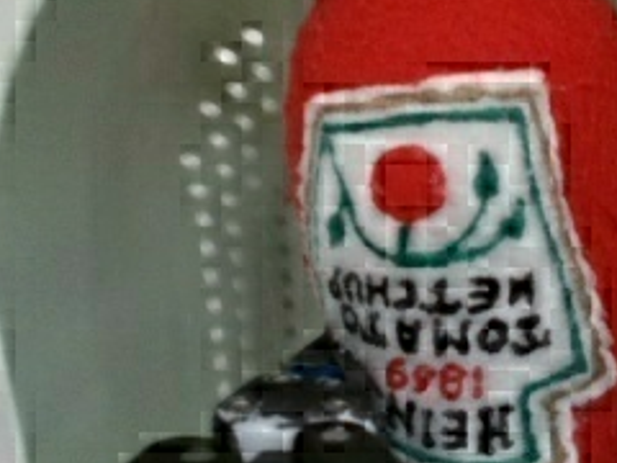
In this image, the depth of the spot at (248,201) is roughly 19 cm.
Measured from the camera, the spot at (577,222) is 14 cm away.
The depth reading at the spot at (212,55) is 18 cm.
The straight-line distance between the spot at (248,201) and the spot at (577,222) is 8 cm.
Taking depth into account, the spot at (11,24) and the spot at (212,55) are 4 cm apart.
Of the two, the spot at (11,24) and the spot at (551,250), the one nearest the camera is the spot at (551,250).
